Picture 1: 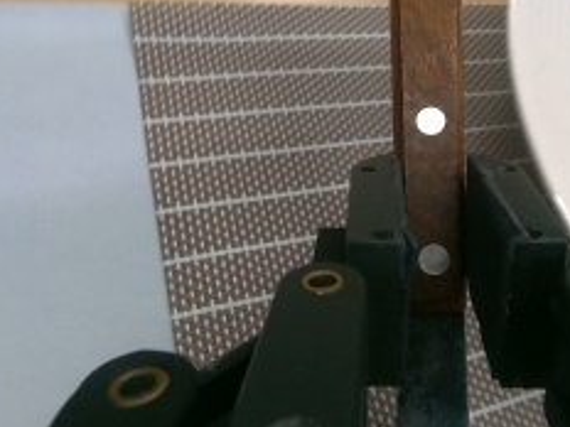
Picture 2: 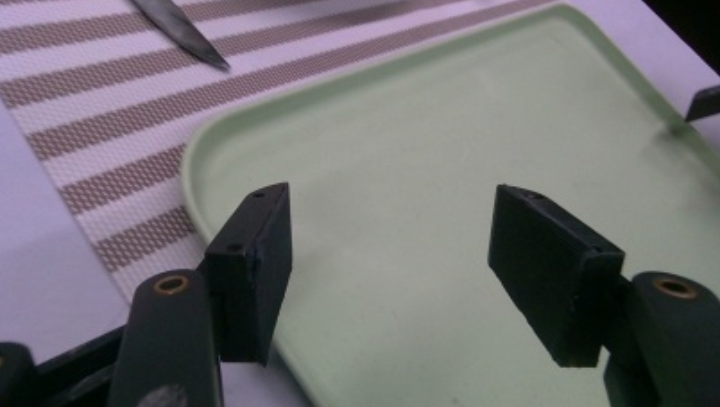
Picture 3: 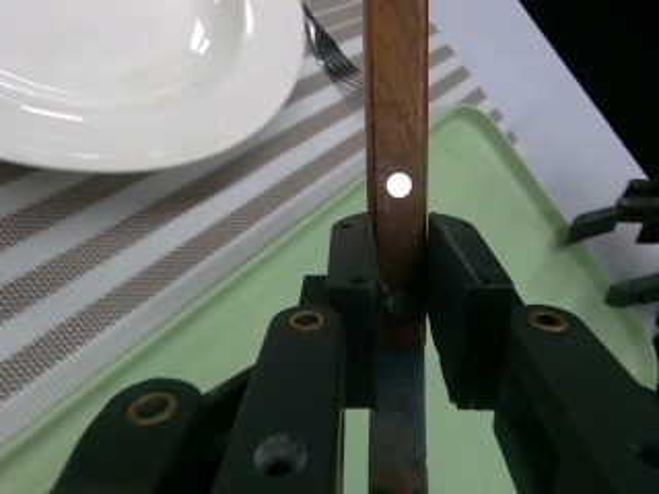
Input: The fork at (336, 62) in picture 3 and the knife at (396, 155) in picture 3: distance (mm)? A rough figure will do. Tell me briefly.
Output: 227 mm or so.
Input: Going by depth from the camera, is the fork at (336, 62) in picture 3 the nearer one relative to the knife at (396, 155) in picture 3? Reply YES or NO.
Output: NO.
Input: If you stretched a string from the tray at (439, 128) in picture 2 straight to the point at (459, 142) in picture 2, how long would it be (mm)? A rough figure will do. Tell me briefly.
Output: ~14 mm
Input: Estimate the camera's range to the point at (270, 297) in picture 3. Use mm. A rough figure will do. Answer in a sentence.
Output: Its depth is about 214 mm.
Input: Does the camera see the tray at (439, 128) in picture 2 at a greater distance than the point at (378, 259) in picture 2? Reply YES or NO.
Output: YES.
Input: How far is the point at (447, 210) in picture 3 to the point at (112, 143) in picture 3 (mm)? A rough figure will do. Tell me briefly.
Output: 205 mm or so.
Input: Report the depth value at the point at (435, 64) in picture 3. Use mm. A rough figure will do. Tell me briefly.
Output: Somewhere near 351 mm.
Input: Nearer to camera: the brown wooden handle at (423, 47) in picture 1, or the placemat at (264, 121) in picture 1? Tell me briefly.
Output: the brown wooden handle
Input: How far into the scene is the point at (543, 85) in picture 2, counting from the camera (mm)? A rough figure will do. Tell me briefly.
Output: Approximately 282 mm.
